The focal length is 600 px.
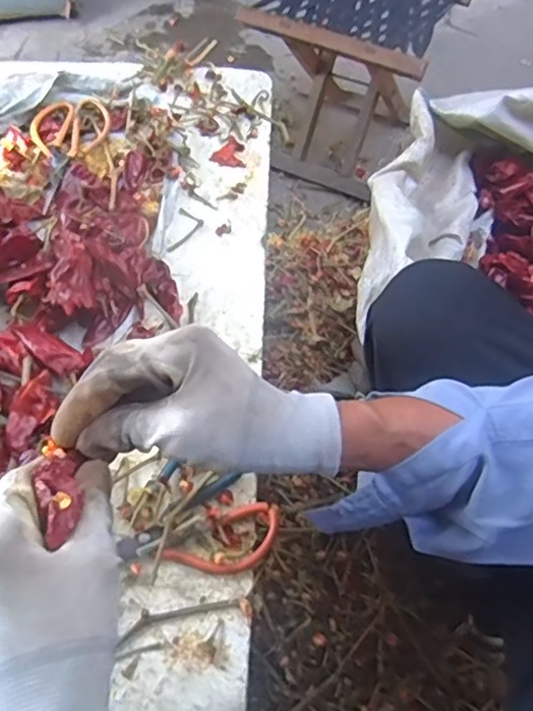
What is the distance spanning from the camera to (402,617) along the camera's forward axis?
654 millimetres

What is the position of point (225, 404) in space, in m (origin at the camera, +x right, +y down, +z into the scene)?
(-0.022, 0.026, 0.333)

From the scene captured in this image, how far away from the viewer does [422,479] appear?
0.363 metres

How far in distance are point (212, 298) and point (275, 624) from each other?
13.24 inches

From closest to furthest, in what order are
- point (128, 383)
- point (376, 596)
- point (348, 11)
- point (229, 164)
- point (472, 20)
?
point (128, 383) < point (376, 596) < point (229, 164) < point (348, 11) < point (472, 20)

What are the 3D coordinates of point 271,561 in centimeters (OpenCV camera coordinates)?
(0.5, 21.5, 65.2)

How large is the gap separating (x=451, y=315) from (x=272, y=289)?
58.7 cm

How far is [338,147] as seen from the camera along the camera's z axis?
116.3 cm

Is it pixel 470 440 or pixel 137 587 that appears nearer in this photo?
pixel 470 440

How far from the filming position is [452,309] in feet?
1.390

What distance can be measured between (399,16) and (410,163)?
347 millimetres

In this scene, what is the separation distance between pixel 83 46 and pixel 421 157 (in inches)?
38.97

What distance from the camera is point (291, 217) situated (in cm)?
107.5

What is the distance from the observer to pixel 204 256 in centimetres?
67.2

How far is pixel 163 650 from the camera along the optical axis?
0.483 meters

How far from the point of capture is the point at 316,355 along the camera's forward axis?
89.0cm

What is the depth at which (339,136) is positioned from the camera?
3.962ft

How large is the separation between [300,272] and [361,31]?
1.278ft

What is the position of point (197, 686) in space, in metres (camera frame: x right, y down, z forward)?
(-0.050, 0.243, 0.470)

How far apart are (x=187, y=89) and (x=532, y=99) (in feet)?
1.480

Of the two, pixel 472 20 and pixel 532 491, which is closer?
pixel 532 491

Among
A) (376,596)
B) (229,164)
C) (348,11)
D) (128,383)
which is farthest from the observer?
(348,11)

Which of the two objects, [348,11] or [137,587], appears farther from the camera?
[348,11]
